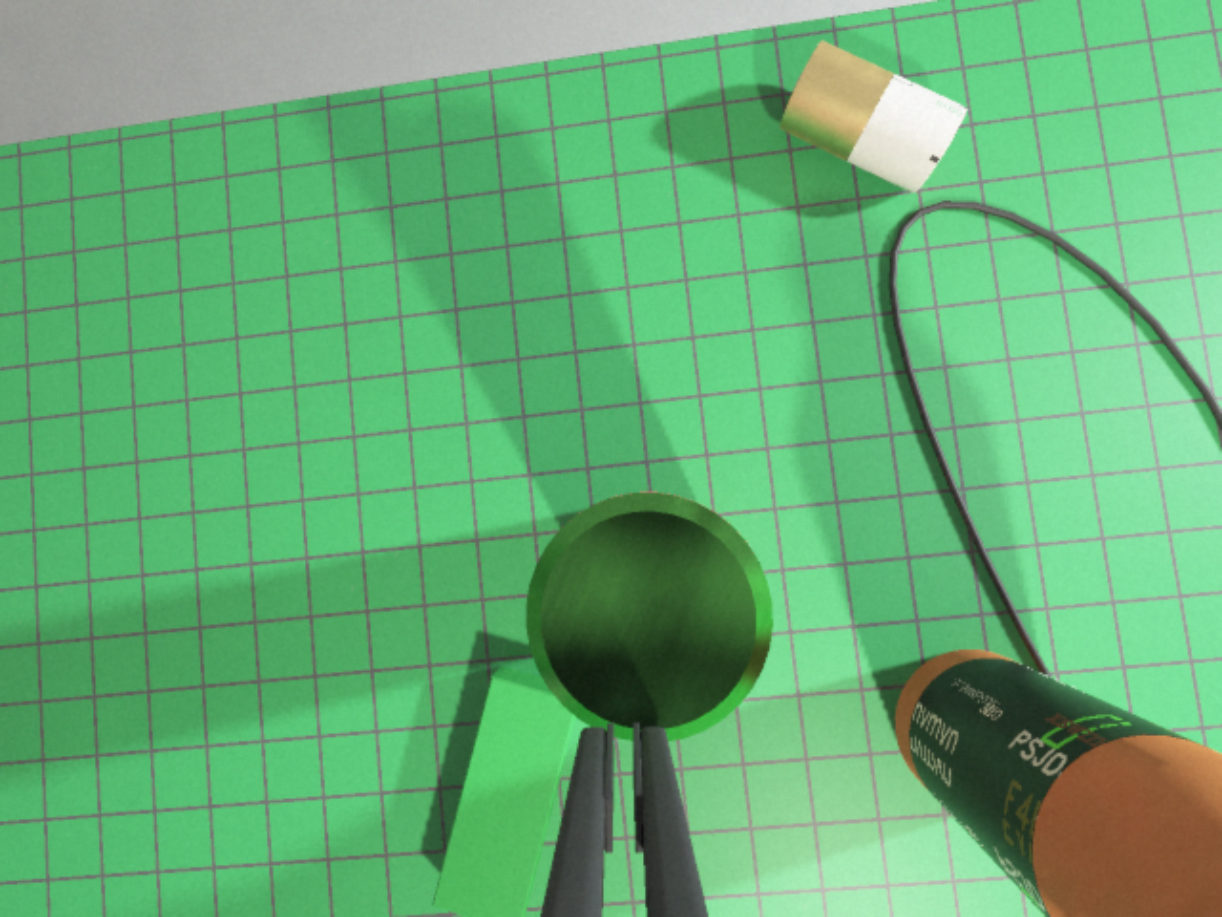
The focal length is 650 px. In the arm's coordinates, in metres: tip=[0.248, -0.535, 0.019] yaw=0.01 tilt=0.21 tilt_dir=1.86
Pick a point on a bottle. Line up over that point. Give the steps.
Bottle: pixel (1066, 789)
Spot straight below the gripper: (624, 738)
Offset right in the image ≈ 0.106 m
Offset up in the image ≈ -0.021 m
Image right, in the arm's axes = (cos(yaw), sin(yaw)) = (cos(0.01), sin(0.01)) = (1.000, 0.010)
Image up, in the arm's axes = (-sin(yaw), cos(yaw)) = (-0.010, 1.000)
Move = offset right × image right + offset up × image up = 0.106 × (1.000, 0.010) + (-0.021) × (-0.010, 1.000) = (0.106, -0.020) m
New position = tip + move = (0.248, -0.535) + (0.106, -0.020) = (0.354, -0.555) m
Length of the move = √(0.106² + (-0.020)²) = 0.108 m
Lined up before the move (within 0.02 m)? 0.108 ≥ 0.02, so no
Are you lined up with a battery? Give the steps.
Battery: pixel (871, 117)
Spot straight below the gripper: (624, 738)
Offset right in the image ≈ 0.089 m
Offset up in the image ≈ 0.193 m
Image right, in the arm's axes = (cos(yaw), sin(yaw)) = (cos(0.01), sin(0.01)) = (1.000, 0.010)
Image up, in the arm's axes = (-sin(yaw), cos(yaw)) = (-0.010, 1.000)
Move = offset right × image right + offset up × image up = 0.089 × (1.000, 0.010) + 0.193 × (-0.010, 1.000) = (0.087, 0.194) m
New position = tip + move = (0.248, -0.535) + (0.087, 0.194) = (0.335, -0.341) m
Length of the move = √(0.087² + 0.194²) = 0.213 m
Lined up (within 0.02 m)? 0.213 ≥ 0.02, so no
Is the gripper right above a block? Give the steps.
Block: pixel (505, 799)
Spot straight below the gripper: (624, 738)
Offset right in the image ≈ -0.053 m
Offset up in the image ≈ -0.063 m
Image right, in the arm's axes = (cos(yaw), sin(yaw)) = (cos(0.01), sin(0.01)) = (1.000, 0.010)
Image up, in the arm's axes = (-sin(yaw), cos(yaw)) = (-0.010, 1.000)
Move = offset right × image right + offset up × image up = -0.053 × (1.000, 0.010) + (-0.063) × (-0.010, 1.000) = (-0.052, -0.064) m
New position = tip + move = (0.248, -0.535) + (-0.052, -0.064) = (0.196, -0.599) m
Length of the move = √((-0.052)² + (-0.064)²) = 0.082 m
Lined up (within 0.02 m)? 0.082 ≥ 0.02, so no
